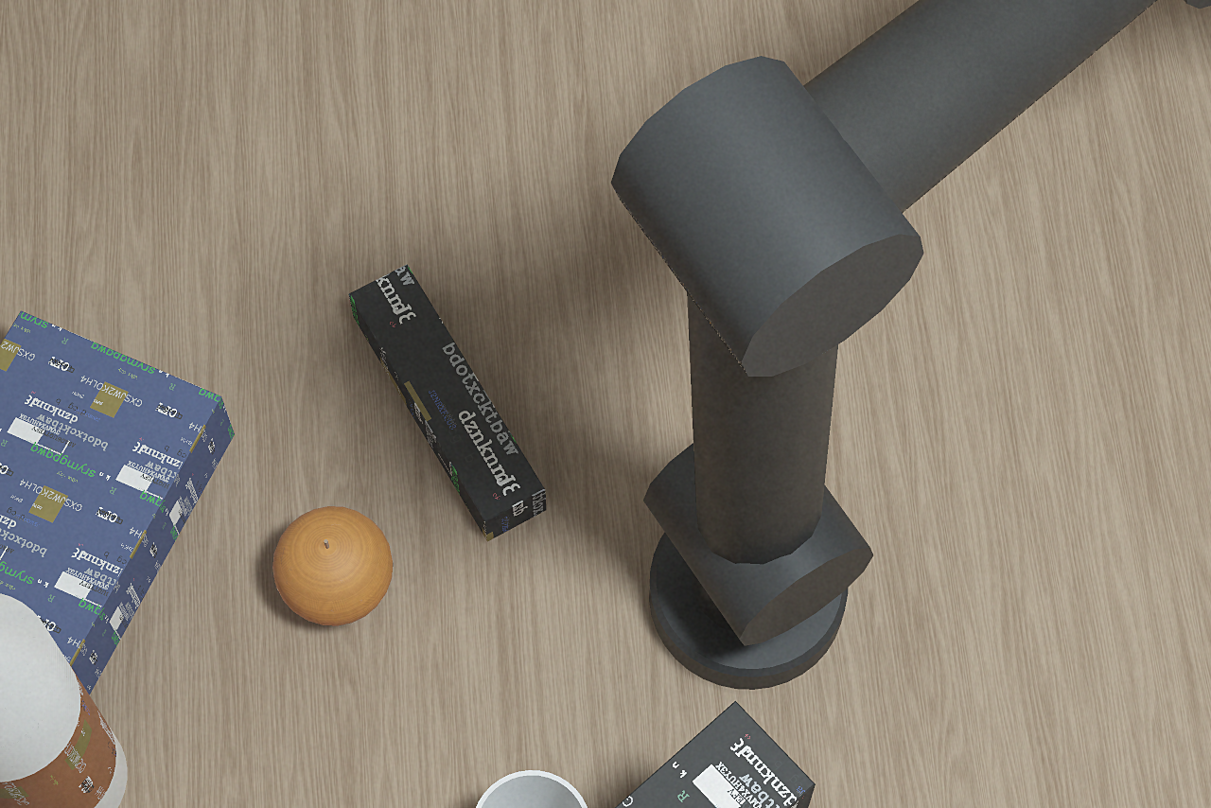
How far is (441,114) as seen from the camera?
1770 millimetres

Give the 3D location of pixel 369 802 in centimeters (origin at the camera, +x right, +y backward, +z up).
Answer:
(-14.9, -157.0, -25.2)

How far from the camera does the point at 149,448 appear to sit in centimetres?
159.6

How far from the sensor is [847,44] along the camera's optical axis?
70.63 inches

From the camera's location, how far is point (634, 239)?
173.0 centimetres

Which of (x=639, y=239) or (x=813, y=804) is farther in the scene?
(x=639, y=239)

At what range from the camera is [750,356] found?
1.083 metres

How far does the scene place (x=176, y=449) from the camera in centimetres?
159.6

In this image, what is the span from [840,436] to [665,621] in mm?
189

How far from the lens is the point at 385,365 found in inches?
65.99

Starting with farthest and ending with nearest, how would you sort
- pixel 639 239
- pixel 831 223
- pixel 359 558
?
1. pixel 639 239
2. pixel 359 558
3. pixel 831 223

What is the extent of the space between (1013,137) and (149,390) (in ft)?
2.069

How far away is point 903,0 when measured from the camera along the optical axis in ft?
5.936

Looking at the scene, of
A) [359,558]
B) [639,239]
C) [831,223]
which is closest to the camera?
[831,223]

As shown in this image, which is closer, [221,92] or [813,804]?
[813,804]

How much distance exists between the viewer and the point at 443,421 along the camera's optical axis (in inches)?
64.31

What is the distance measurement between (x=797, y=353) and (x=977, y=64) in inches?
6.70

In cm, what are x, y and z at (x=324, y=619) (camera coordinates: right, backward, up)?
(-17.8, -157.6, -13.6)

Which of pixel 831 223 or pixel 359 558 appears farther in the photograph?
pixel 359 558

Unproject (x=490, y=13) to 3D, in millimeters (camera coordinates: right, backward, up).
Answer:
(-83, -1804, 283)

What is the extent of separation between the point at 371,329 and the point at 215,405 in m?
0.120

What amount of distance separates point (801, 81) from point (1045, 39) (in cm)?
58.6

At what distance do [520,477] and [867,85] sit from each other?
1.815 feet
